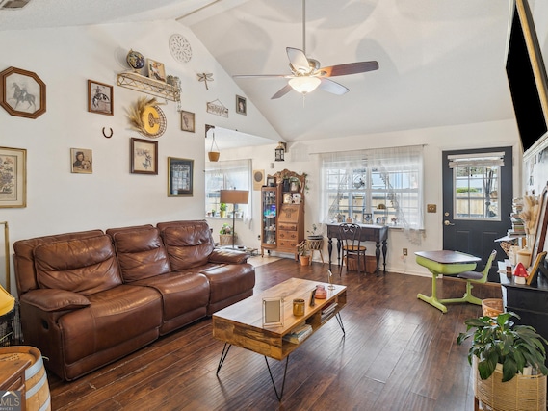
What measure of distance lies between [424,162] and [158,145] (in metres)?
4.07

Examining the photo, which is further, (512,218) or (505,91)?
(505,91)

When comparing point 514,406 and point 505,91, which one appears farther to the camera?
point 505,91

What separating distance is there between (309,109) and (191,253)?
316 centimetres

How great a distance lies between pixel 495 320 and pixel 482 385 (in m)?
0.37

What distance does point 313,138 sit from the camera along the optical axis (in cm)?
622

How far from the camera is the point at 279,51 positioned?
4.50 m

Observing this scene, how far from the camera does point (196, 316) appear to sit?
3254 millimetres

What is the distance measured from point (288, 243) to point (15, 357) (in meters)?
5.13

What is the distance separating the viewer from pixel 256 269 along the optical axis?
566 centimetres

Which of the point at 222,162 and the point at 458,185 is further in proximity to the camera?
the point at 222,162

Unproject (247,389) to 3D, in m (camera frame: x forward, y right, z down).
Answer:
(2.17, -0.18, 1.26)

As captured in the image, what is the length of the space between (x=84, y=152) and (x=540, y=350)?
399cm

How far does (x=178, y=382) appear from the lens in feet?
7.38

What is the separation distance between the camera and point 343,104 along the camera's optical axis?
5.14 metres

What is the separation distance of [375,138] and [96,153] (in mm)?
4356

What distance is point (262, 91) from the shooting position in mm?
5313

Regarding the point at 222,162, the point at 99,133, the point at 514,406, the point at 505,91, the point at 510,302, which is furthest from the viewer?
the point at 222,162

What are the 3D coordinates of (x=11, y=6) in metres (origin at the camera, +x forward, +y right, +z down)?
(1.99, -1.67, -1.27)

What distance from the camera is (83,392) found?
2135 millimetres

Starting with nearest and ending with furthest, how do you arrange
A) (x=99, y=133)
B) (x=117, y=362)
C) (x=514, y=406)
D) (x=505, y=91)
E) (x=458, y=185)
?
(x=514, y=406)
(x=117, y=362)
(x=99, y=133)
(x=505, y=91)
(x=458, y=185)

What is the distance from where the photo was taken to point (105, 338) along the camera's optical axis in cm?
239

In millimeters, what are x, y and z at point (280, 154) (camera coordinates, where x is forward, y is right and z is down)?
(6590, 136, -1057)
